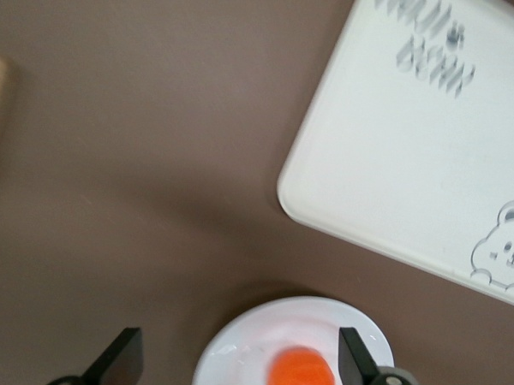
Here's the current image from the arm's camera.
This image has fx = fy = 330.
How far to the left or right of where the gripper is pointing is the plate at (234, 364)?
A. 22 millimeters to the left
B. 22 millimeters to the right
A. 22 millimeters to the left
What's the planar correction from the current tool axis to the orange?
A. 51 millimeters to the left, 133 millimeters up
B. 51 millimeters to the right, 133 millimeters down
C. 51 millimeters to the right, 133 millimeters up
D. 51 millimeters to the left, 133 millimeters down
B. 51 millimeters to the right, 133 millimeters down
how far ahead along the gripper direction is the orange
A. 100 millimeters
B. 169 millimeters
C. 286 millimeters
B. 169 millimeters
